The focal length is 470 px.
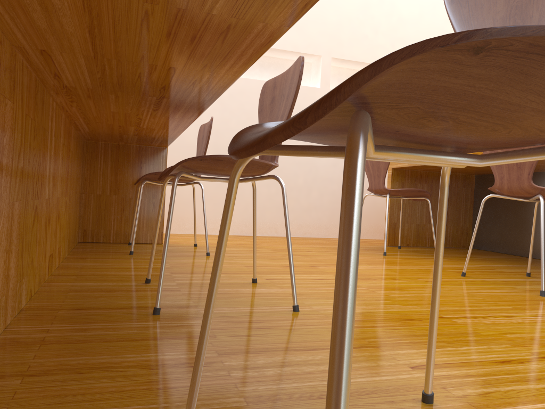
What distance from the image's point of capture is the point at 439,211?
2.13 ft

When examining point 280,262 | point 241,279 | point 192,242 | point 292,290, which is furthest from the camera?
point 192,242

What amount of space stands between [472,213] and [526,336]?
104 inches

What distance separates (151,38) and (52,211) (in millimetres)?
946

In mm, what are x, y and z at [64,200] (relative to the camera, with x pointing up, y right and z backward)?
(16, -810, -1835)

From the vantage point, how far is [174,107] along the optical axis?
146cm

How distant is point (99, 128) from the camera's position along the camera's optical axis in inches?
79.8

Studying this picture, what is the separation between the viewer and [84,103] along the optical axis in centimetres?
147

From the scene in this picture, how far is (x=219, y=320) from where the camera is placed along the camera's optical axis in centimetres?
111

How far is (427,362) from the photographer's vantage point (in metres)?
0.69

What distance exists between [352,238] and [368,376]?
0.62 metres

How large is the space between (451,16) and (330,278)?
4.21ft

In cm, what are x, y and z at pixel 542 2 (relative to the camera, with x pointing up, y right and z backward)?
(22, 30, -52)

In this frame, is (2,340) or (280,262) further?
(280,262)

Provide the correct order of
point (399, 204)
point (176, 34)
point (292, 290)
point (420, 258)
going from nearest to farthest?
point (176, 34), point (292, 290), point (420, 258), point (399, 204)

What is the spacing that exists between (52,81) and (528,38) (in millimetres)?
1173

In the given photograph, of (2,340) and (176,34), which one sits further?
(2,340)

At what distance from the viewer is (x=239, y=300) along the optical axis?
4.41 ft

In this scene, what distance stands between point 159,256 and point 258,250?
0.65m

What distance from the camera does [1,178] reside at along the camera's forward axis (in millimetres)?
870

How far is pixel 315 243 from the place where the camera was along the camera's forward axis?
3.28 meters

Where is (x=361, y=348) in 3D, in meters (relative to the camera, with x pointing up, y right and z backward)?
(-0.29, 0.18, -0.95)

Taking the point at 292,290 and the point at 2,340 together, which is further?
the point at 292,290
